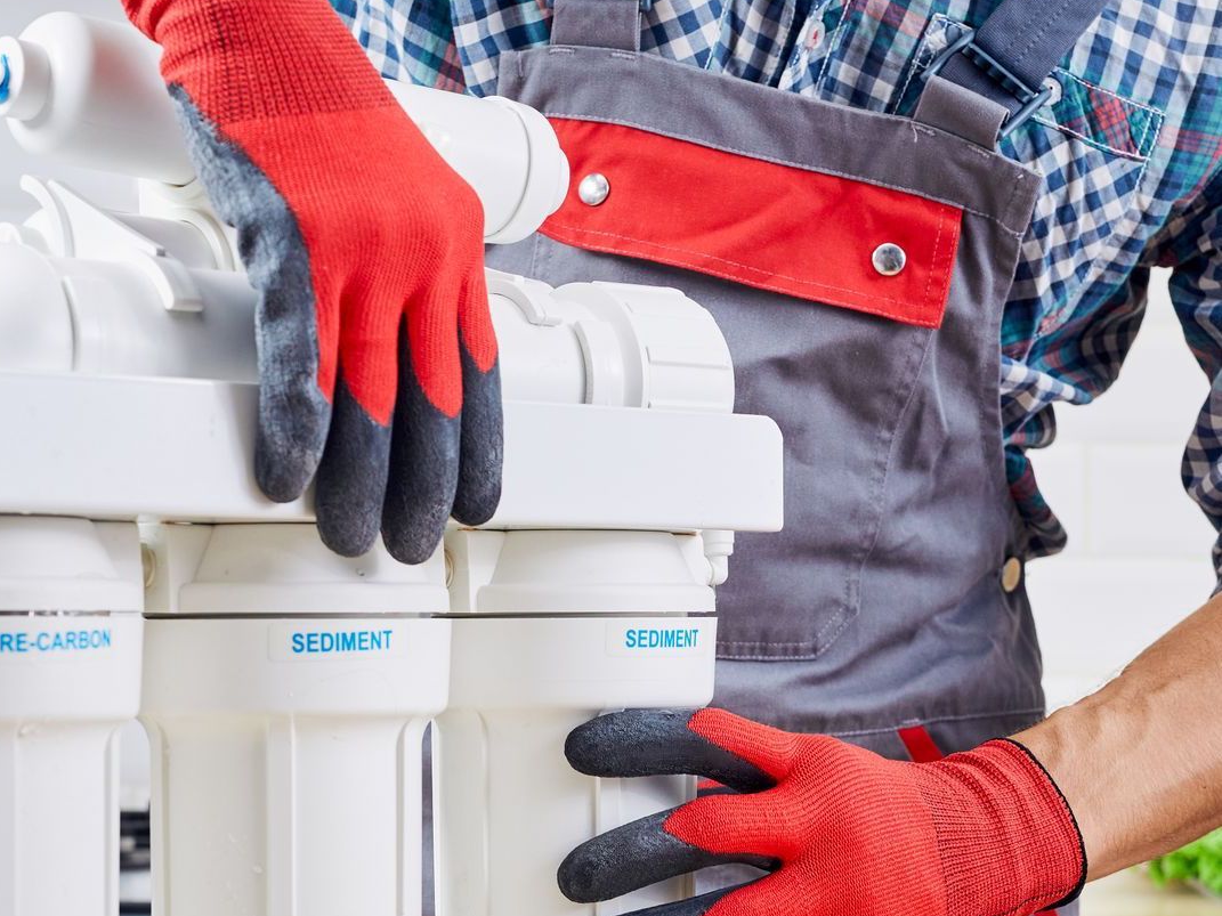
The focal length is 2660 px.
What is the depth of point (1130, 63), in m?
1.24
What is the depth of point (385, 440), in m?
0.90
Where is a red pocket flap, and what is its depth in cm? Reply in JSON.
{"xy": [757, 223], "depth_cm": 121.9}
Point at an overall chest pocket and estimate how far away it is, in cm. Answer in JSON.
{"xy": [785, 332], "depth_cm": 123.3}
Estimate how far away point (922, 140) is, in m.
1.22
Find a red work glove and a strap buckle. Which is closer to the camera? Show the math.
Red work glove: at (819, 852), depth ≈ 102.8 cm
Strap buckle: at (1002, 78), depth ≈ 120.8 cm
Compare the depths: 102.8 < 120.8
Closer: red work glove
